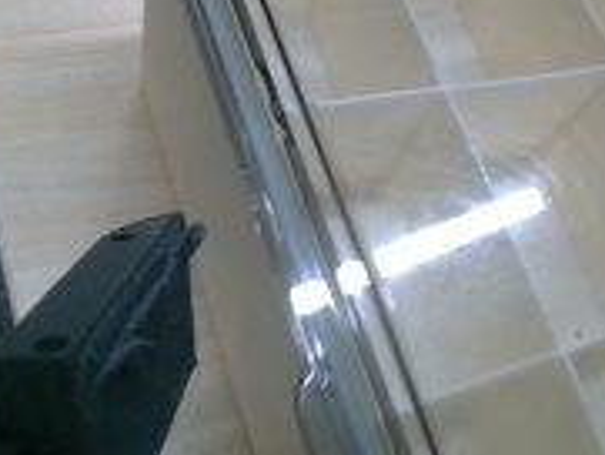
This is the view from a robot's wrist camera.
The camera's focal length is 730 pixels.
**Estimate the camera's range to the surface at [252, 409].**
0.160 m or so.

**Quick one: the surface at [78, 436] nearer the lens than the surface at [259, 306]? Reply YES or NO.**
YES.

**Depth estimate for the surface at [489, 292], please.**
0.159 m or so.

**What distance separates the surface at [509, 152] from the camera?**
The camera is 0.214 m from the surface at [509, 152].

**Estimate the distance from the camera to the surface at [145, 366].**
Looks like 0.081 m.

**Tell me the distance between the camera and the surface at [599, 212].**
Estimated at 0.203 m.

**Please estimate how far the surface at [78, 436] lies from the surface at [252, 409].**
About 0.095 m, straight-line.

